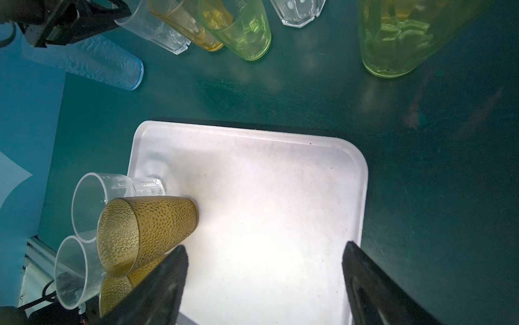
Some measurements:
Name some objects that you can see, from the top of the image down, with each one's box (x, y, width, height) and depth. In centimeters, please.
clear plastic cup: [115, 0, 76, 55], 25.7 cm
white tray: [128, 121, 240, 204], 22.6 cm
clear plastic cup: [71, 173, 94, 70], 26.3 cm
amber textured cup: [97, 196, 101, 81], 18.7 cm
amber textured cup: [99, 256, 66, 61], 21.9 cm

